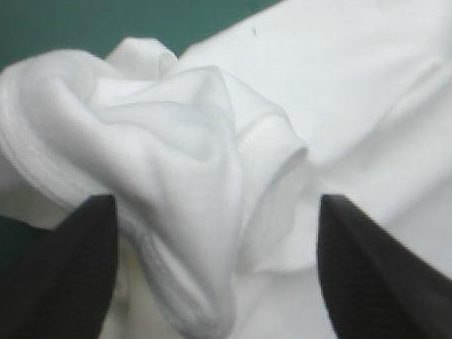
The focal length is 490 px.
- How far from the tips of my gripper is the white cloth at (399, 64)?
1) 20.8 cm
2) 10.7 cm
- 1) 20.8 cm
